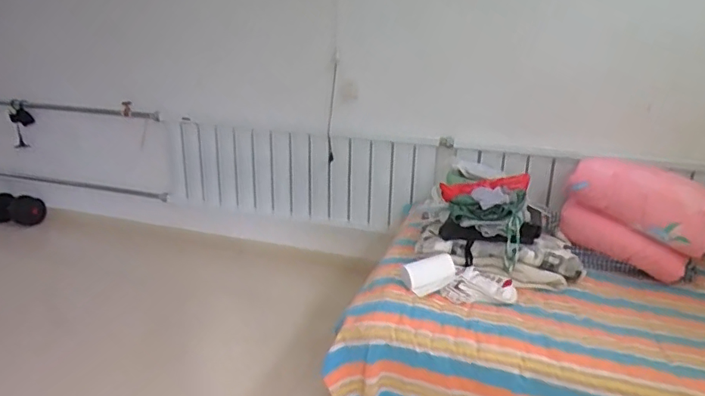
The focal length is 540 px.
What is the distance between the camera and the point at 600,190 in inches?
80.61

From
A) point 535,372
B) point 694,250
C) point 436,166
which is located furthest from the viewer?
point 436,166

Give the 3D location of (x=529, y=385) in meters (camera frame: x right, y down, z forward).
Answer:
(0.522, 0.554, 1.596)

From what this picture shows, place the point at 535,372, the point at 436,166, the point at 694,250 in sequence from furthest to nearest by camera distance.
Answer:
the point at 436,166, the point at 694,250, the point at 535,372

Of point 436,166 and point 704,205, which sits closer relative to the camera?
point 704,205

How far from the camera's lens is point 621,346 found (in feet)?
5.512

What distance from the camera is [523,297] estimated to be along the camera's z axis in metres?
1.953

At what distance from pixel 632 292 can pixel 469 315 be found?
2.348 feet

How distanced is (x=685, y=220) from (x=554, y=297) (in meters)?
0.557

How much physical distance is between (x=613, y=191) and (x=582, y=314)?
506 mm

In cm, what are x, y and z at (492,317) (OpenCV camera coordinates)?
(46.1, 39.6, 179.0)

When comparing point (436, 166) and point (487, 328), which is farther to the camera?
point (436, 166)

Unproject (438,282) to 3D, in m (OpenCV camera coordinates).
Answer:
(0.305, 0.299, 1.923)

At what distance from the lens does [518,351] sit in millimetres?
1623

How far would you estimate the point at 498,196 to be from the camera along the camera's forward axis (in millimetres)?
2048

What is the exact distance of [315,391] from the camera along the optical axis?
2.129 metres

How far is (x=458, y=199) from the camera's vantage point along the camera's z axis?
220.2 centimetres

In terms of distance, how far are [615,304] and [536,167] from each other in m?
0.956

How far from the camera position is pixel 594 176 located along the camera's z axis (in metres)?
2.092

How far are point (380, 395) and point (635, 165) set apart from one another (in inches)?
54.31

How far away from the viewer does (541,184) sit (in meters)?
2.779

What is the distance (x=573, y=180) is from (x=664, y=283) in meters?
0.516

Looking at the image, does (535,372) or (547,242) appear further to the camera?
(547,242)
